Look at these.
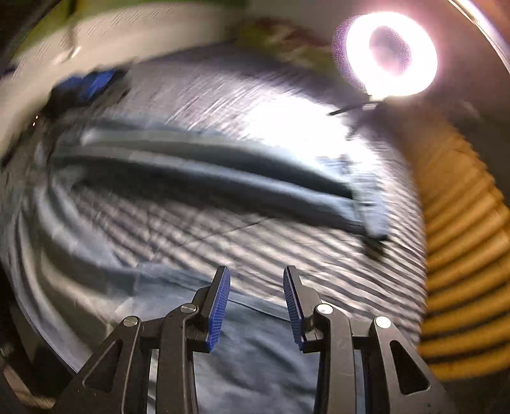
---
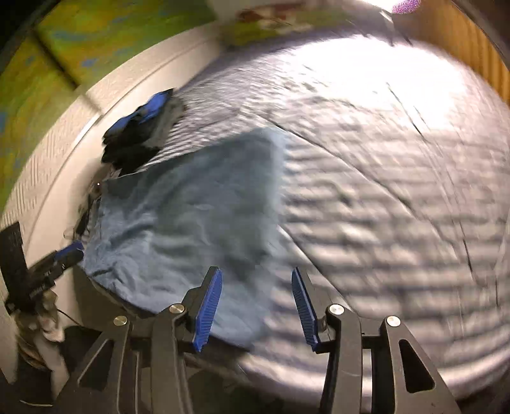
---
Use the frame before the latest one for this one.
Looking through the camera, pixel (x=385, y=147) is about 60.0 cm away.
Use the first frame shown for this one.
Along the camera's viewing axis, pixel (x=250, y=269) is 26.6 cm out.
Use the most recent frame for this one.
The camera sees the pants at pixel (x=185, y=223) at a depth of 23.6 cm.
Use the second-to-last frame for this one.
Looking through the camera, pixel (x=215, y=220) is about 29.1 cm away.
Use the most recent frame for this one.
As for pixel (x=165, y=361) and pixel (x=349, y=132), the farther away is pixel (x=349, y=132).
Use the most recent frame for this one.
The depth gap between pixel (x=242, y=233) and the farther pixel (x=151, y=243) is 5.3 cm.
